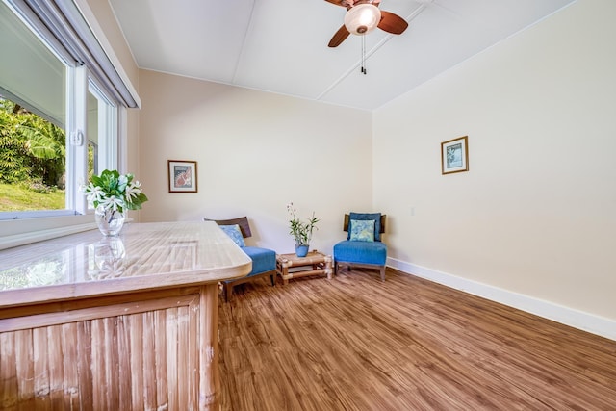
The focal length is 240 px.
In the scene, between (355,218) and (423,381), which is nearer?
(423,381)

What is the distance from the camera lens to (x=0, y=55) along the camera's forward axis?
3.38 feet

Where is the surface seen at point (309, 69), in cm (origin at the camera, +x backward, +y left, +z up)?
(-298, -2, 169)

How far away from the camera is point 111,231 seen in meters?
1.17

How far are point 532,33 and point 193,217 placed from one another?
4.10m

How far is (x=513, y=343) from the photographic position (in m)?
1.79

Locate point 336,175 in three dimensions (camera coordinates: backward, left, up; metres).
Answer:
(-4.01, -0.48, 0.50)

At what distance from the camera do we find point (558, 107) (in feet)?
6.89

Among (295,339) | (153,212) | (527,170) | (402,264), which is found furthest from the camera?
(402,264)

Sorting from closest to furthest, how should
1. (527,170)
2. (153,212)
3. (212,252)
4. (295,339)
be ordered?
1. (212,252)
2. (295,339)
3. (527,170)
4. (153,212)

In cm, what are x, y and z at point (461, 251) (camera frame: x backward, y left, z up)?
(-287, -184, -55)

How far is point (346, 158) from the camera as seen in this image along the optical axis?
409 cm

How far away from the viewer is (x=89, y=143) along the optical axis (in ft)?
5.75

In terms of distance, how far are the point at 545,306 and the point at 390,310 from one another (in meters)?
1.36

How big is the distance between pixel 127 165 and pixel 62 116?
3.22 ft

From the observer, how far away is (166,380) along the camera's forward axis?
0.60 m

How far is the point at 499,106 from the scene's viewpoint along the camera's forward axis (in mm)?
2496

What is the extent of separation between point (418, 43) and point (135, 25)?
275 cm

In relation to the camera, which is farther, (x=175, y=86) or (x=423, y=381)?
(x=175, y=86)

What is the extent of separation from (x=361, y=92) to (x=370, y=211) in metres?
1.94

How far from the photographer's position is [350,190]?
4105 mm

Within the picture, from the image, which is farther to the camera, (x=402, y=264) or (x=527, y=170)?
(x=402, y=264)

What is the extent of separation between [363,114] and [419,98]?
102 cm
